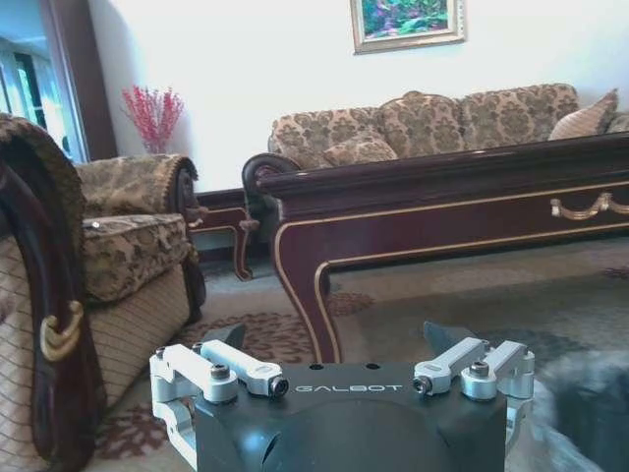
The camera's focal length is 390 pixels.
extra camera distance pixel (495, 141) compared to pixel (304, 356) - 135 centimetres
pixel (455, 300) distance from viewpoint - 141 centimetres
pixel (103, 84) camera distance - 270 centimetres
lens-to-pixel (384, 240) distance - 83 centimetres
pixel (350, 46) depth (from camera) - 273 centimetres
